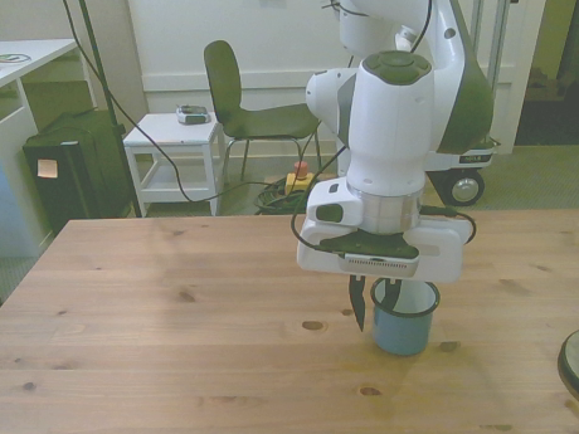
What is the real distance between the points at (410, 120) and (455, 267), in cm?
19.4
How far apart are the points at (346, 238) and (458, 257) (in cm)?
13.1
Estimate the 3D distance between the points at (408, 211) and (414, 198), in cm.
1.6
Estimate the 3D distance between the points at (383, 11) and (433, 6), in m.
0.075
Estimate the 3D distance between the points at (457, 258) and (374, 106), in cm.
21.0
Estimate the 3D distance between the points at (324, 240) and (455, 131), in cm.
19.5
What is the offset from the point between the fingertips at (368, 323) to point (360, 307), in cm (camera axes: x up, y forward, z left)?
2.6, -2.7, 1.4
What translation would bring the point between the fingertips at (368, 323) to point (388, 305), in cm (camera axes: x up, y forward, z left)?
3.0, -3.8, -2.0
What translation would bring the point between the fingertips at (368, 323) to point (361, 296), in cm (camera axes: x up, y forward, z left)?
4.1, -3.7, 1.4
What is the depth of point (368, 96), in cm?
48.1
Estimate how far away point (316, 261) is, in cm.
61.3
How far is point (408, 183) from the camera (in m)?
0.519
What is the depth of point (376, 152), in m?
0.499
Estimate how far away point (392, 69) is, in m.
0.473
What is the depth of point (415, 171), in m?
0.519
